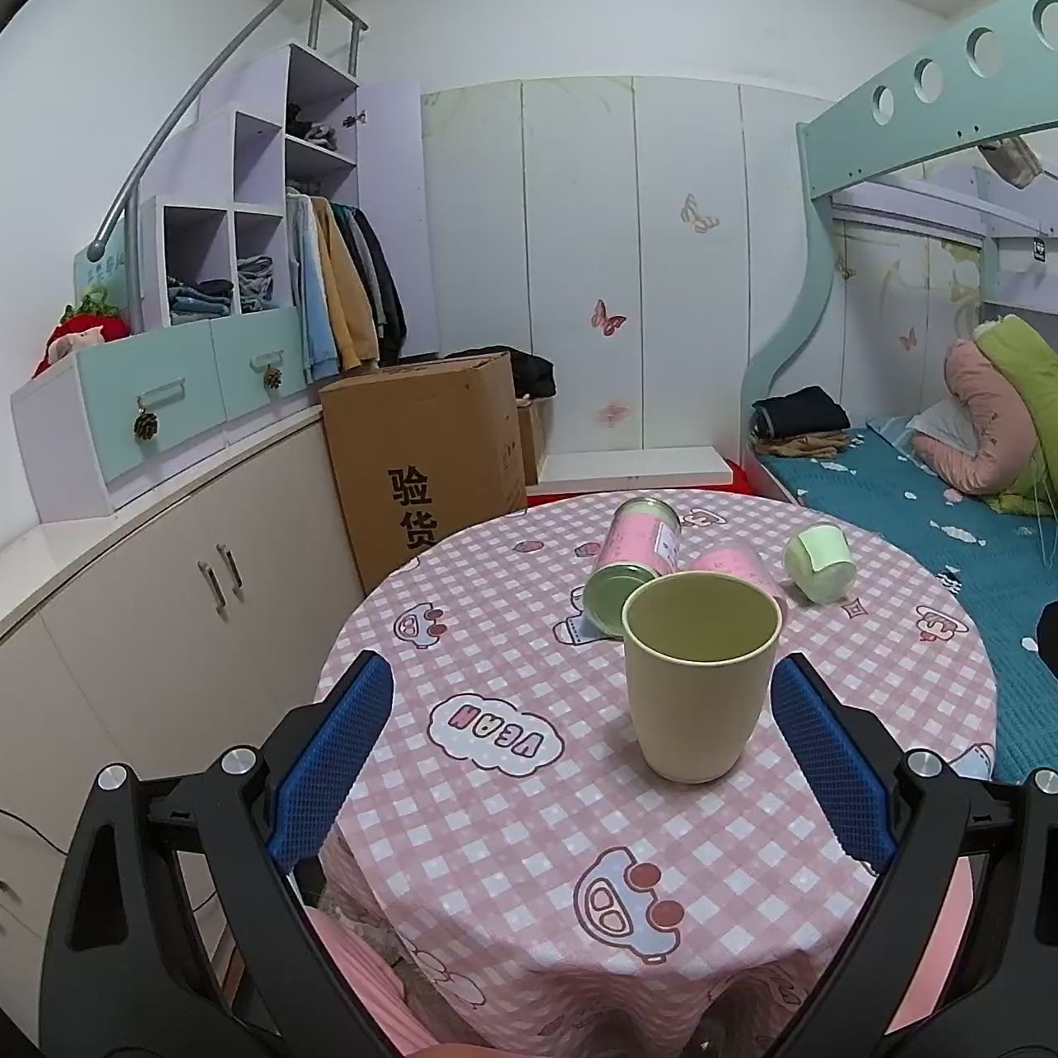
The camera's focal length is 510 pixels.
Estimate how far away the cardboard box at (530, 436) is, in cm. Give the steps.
Real size ≈ 26.7 cm
Edge pixels: (529, 401), (533, 484)
Apparent size = sqrt((533 - 529)^2 + (484 - 401)^2) = 83 px
Depth = focal length * real size / apparent size = 510 * 26.7 / 83 = 164.1 cm
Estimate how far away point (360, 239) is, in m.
1.32
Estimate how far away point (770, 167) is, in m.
1.42
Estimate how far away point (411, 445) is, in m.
1.15
